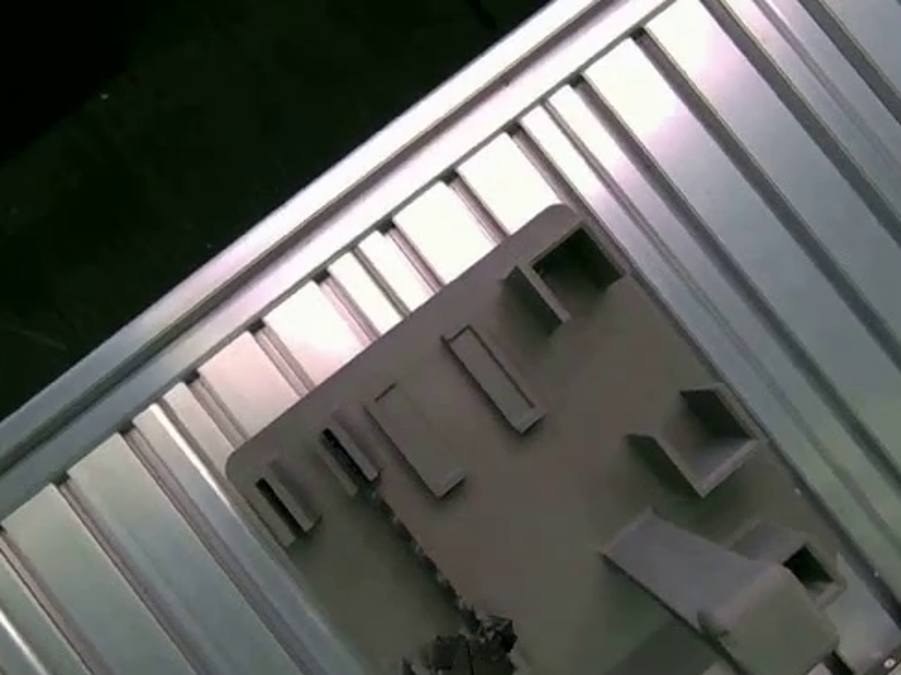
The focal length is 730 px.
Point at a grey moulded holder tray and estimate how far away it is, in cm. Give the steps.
Location: (456, 474)
Edges: (358, 647), (709, 374)
Size in the image = sqrt((709 - 358)**2 + (647 - 374)**2) = 445 px
True size ~ 20.9 cm
Distance from the camera = focal length * true size / size in the image = 730 * 20.9 / 445 = 34.3 cm
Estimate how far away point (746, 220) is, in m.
0.36
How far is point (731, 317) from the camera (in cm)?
35.6
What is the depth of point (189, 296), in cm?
35.4
